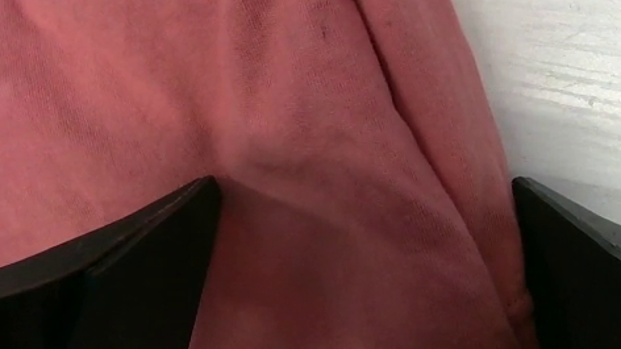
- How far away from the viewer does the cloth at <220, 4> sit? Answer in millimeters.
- 132 mm
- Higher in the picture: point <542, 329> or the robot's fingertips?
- the robot's fingertips
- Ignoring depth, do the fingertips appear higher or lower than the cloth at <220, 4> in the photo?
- lower
